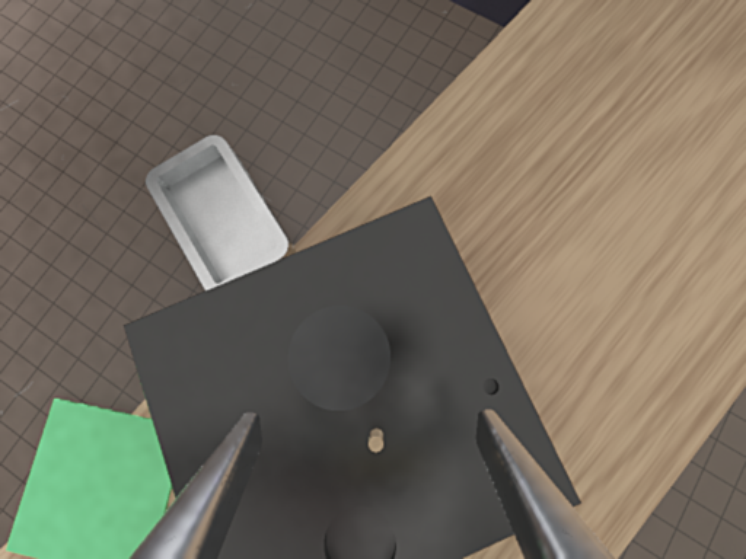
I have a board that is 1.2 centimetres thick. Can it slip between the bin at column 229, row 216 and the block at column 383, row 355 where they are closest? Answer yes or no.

no

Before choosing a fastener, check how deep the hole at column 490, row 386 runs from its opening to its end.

roughly 0.4 centimetres

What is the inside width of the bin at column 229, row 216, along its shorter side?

roughly 3.8 centimetres

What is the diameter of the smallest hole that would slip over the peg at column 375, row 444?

roughly 0.5 centimetres

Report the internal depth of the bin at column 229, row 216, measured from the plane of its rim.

roughly 1.2 centimetres

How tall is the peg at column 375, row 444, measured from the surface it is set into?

roughly 1.2 centimetres

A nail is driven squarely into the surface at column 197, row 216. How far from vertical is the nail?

roughly 0°

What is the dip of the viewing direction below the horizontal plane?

roughly 80°

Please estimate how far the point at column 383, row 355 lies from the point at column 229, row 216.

roughly 12.9 centimetres

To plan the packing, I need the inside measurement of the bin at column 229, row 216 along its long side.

roughly 7.2 centimetres

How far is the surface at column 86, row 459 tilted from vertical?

roughly 90°

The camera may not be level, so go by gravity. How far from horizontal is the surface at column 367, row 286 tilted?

roughly 0°

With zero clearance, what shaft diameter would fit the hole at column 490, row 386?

roughly 0.6 centimetres

